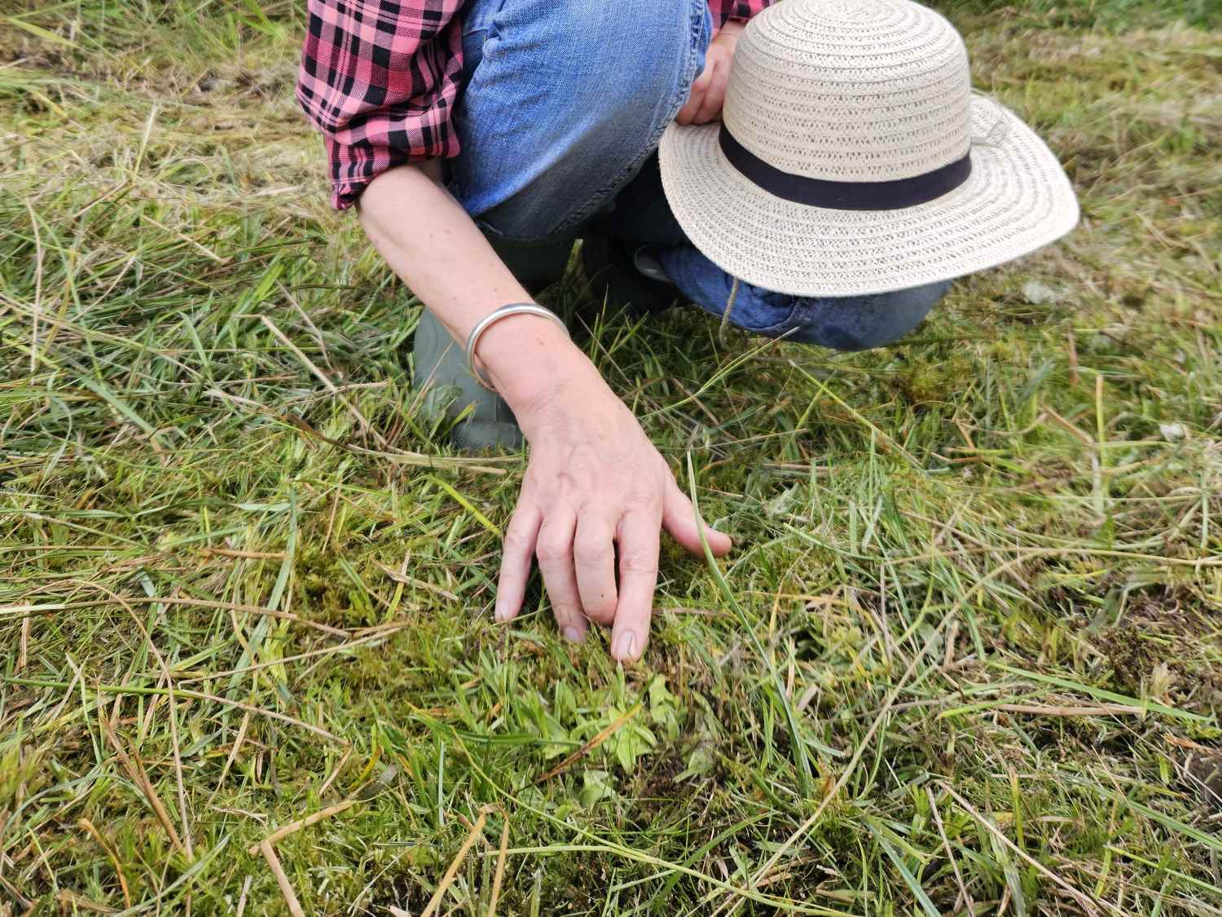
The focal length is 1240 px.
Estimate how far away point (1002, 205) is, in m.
0.870
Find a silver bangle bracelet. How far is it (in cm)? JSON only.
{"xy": [493, 320], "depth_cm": 79.7}
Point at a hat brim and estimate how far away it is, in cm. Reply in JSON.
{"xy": [872, 240], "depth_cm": 85.0}
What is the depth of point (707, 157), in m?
0.937
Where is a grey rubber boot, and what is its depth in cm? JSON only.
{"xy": [451, 356], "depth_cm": 96.4}
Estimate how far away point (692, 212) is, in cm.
89.9
